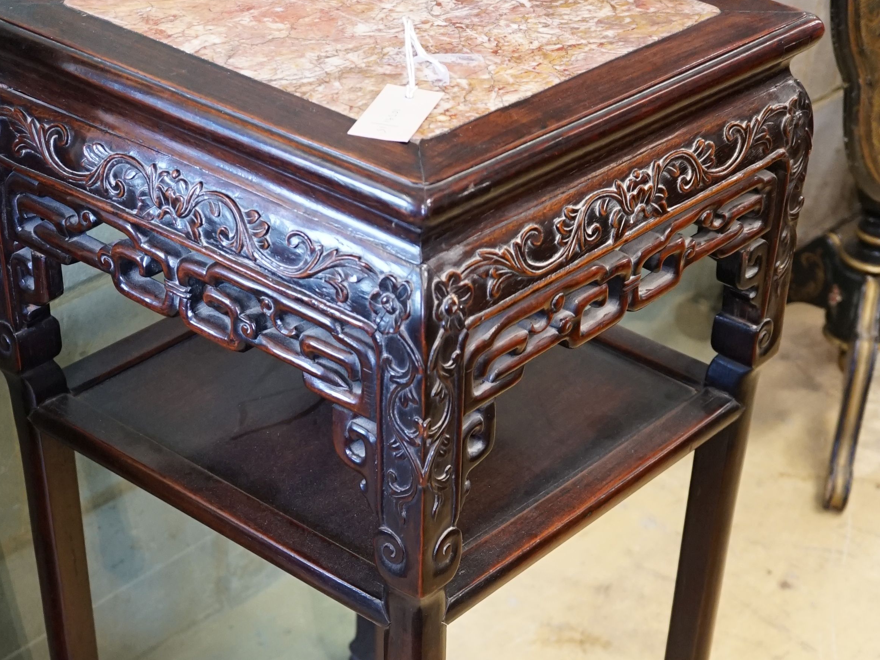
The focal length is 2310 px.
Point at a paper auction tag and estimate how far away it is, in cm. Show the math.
Position in the image: (396, 114)
Edges: (351, 135), (442, 92)
Apparent span = √((442 - 351)² + (135 - 92)²) = 101 px
Real span ≈ 6.3 cm
Depth = focal length × real span / apparent span = 2310 × 6.3 / 101 = 144.1 cm
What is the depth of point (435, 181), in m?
1.39
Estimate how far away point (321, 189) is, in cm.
143.5
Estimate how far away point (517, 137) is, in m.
1.44
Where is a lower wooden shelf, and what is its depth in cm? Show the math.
Position in the image: (320, 503)
Edges: (38, 427), (737, 415)
Apparent span = √((737 - 38)² + (427 - 415)²) = 699 px
Real span ≈ 52.0 cm
Depth = focal length × real span / apparent span = 2310 × 52.0 / 699 = 171.8 cm
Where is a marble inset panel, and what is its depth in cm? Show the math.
Position in the image: (365, 4)
Edges: (71, 0), (713, 13)
Apparent span = √((713 - 71)² + (13 - 0)²) = 642 px
Real span ≈ 44.7 cm
Depth = focal length × real span / apparent span = 2310 × 44.7 / 642 = 160.8 cm
